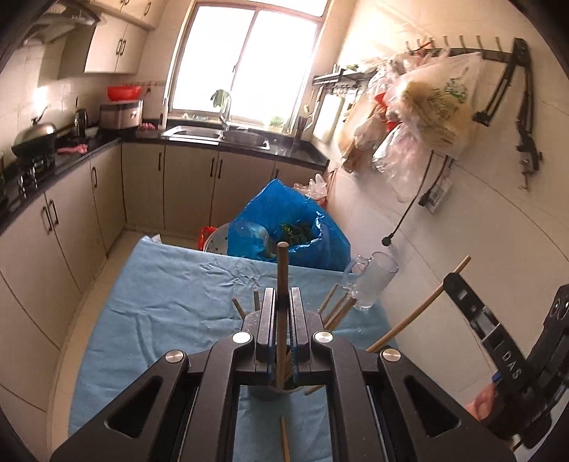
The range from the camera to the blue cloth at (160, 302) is 40.1 cm.
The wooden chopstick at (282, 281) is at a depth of 11.8 cm.
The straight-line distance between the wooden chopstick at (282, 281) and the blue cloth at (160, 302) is 40.1 cm.
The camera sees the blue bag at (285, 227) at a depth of 88.4 cm.
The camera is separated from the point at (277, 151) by 140.2 cm.
